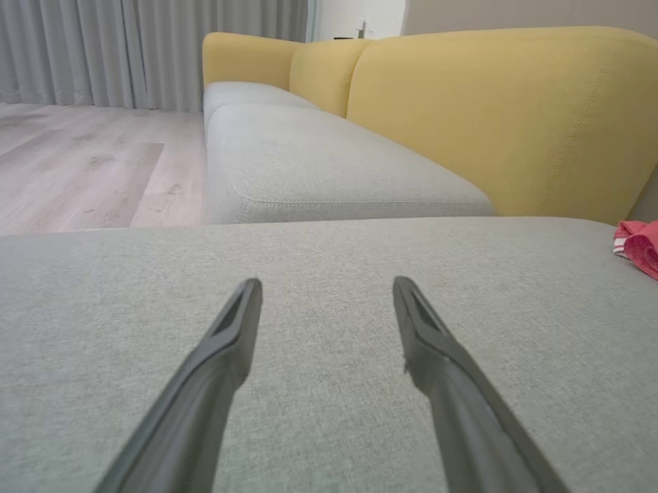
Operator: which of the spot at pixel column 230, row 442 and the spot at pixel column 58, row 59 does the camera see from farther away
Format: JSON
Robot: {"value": "spot at pixel column 58, row 59"}
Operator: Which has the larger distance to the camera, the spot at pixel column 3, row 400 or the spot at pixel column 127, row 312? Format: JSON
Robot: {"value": "spot at pixel column 127, row 312"}
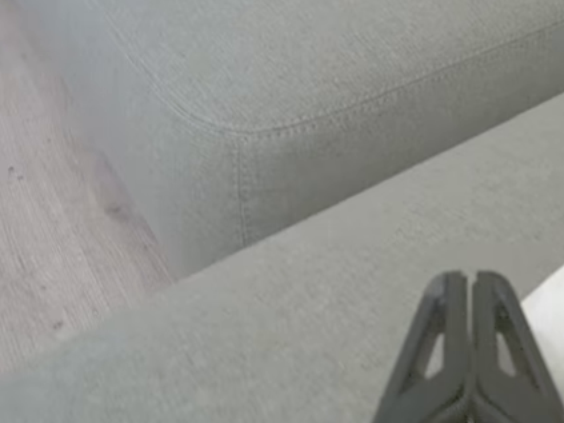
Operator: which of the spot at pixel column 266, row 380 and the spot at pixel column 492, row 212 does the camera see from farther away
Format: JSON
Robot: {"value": "spot at pixel column 492, row 212"}
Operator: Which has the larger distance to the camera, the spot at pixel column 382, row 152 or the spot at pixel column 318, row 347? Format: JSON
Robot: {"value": "spot at pixel column 382, row 152"}
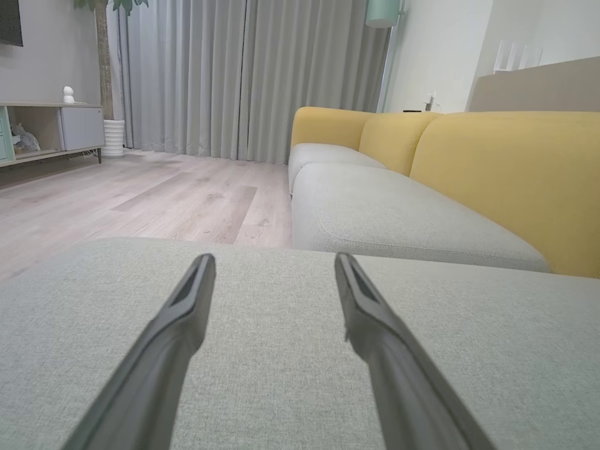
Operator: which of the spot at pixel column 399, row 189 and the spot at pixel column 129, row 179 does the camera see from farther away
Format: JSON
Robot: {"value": "spot at pixel column 129, row 179"}
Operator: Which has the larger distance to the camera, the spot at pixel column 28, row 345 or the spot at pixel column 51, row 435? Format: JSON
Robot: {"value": "spot at pixel column 28, row 345"}
